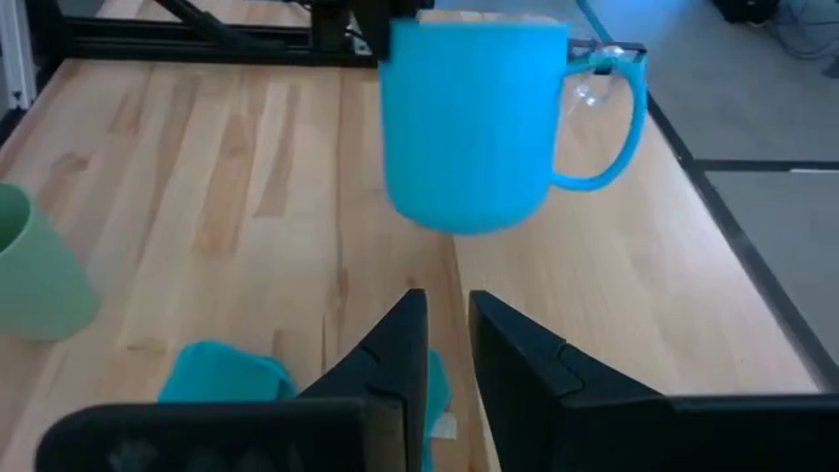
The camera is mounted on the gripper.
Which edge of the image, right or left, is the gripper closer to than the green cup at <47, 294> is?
right
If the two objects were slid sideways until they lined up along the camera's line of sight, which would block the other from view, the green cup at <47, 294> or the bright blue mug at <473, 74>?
the bright blue mug
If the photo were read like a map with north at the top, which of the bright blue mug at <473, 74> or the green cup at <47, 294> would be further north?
the bright blue mug
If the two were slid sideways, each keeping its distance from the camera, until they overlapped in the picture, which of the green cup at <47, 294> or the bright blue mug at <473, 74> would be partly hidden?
the green cup
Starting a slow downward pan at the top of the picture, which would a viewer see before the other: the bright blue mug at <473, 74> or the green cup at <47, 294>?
the bright blue mug
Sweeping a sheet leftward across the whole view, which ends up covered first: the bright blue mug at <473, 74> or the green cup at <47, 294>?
the bright blue mug
